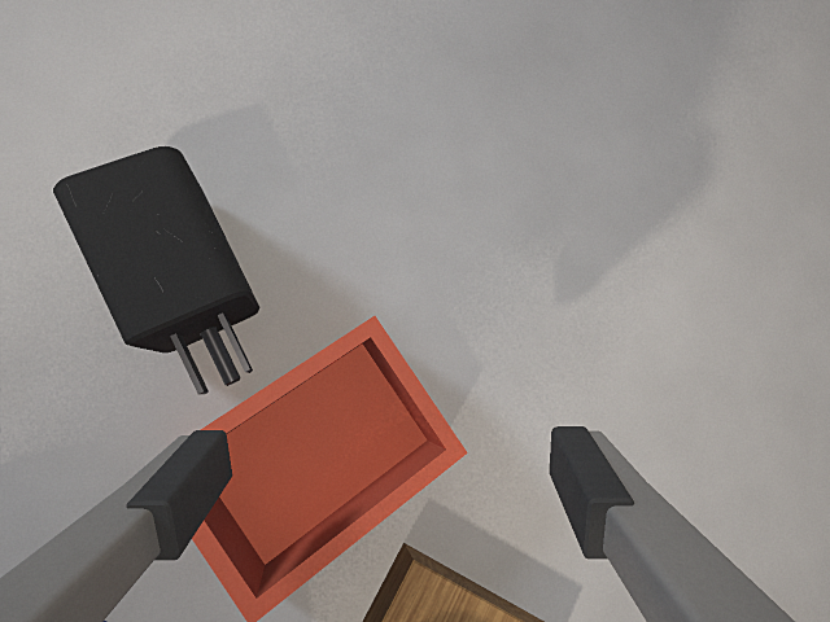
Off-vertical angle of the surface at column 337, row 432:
90 deg
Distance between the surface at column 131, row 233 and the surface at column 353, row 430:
84 mm
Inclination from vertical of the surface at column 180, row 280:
90 deg
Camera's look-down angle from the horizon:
75 deg
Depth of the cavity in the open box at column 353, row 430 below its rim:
23 mm
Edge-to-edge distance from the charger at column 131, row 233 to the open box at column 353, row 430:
6 mm
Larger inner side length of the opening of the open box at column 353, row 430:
61 mm
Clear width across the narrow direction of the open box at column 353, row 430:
39 mm
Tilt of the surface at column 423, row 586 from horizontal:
0 deg
